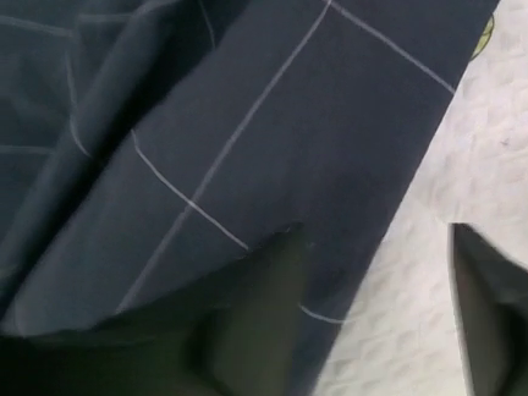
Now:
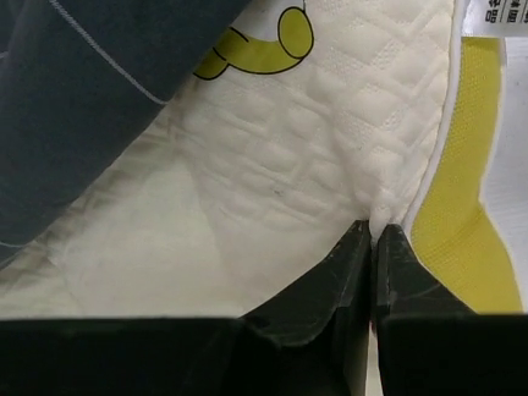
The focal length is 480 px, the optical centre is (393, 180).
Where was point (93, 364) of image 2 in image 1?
on the gripper
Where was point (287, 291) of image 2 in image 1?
on the gripper
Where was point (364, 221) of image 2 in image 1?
moved
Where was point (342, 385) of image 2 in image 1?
on the gripper
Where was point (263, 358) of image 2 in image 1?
on the gripper
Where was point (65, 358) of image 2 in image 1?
on the gripper
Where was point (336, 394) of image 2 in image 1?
on the gripper
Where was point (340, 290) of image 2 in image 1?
on the gripper
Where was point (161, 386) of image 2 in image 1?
on the gripper
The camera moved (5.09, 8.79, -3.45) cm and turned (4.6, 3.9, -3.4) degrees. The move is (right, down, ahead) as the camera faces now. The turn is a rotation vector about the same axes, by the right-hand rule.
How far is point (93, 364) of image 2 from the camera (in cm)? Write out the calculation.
Same point in image 1: it moves with the camera, so can't triangulate
Estimated depth ≈ 3.2 cm
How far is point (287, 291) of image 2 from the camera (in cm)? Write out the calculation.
Same point in image 1: it moves with the camera, so can't triangulate
Estimated depth ≈ 9.1 cm
